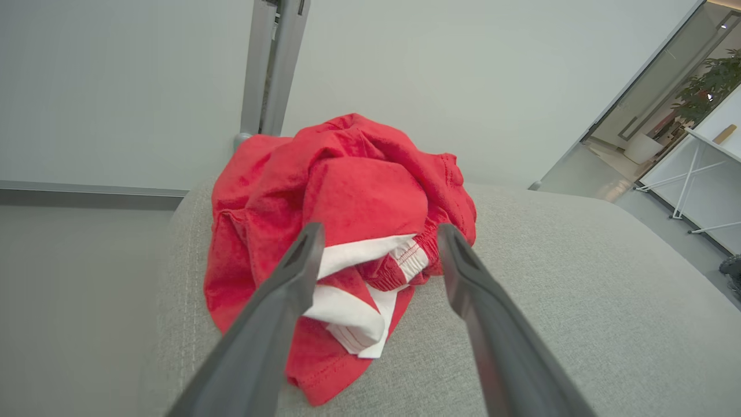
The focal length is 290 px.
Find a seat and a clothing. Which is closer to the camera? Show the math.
Seat: pixel (579, 302), depth ≈ 33.4 cm
Clothing: pixel (347, 197), depth ≈ 15.5 cm
Comparison: 15.5 < 33.4
Answer: clothing
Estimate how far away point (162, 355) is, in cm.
19.9
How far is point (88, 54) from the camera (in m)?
0.393
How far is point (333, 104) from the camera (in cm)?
58.4
